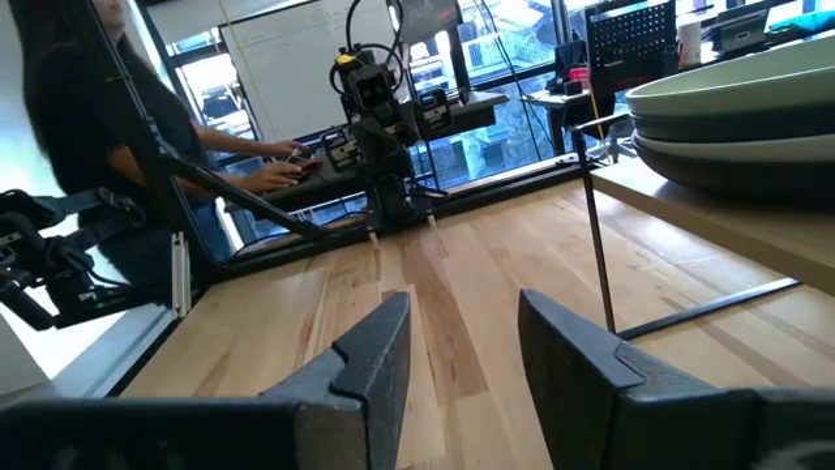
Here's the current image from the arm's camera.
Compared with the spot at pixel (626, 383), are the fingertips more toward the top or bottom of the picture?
The fingertips are closer to the top edge than the spot at pixel (626, 383).
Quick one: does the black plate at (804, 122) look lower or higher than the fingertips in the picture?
The black plate at (804, 122) is higher in the picture.
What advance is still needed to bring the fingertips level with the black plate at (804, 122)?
Around 6.5 cm to go.
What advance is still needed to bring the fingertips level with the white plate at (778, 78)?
Around 7.1 cm to go.
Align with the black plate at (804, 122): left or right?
Right for the black plate at (804, 122).
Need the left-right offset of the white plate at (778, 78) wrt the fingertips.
About 12.0 cm to the right.
